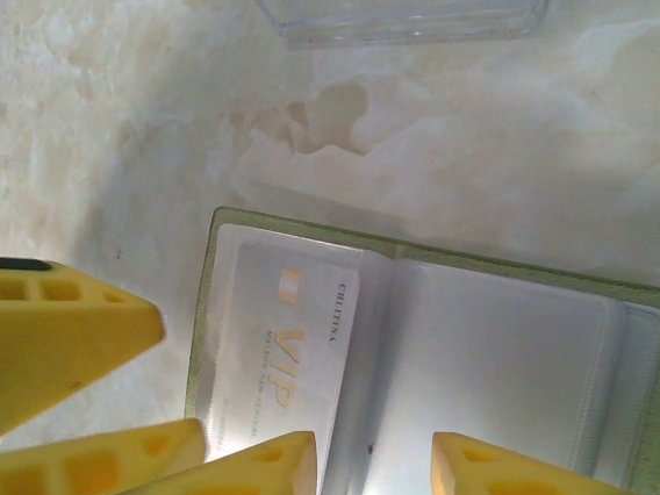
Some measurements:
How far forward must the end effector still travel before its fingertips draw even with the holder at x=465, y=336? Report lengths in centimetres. 4.3
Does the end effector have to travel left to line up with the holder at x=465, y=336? no
